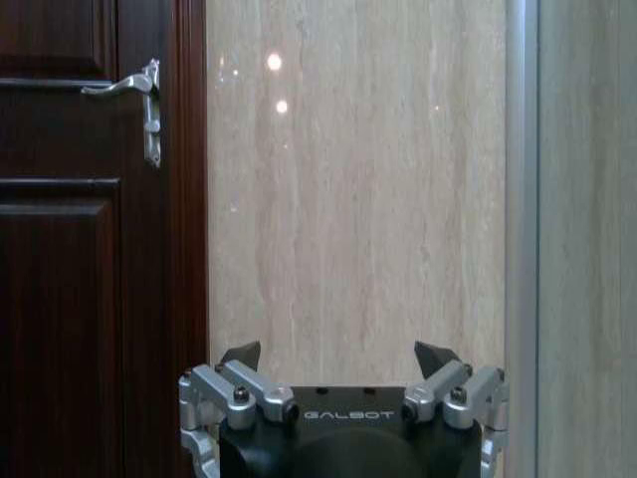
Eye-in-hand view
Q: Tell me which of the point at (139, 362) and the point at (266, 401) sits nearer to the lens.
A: The point at (266, 401).
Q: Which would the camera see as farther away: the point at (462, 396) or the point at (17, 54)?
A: The point at (17, 54).
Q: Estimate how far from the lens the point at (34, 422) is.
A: About 0.589 m.
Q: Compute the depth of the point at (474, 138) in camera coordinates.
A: About 0.552 m.
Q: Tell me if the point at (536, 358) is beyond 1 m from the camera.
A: No.
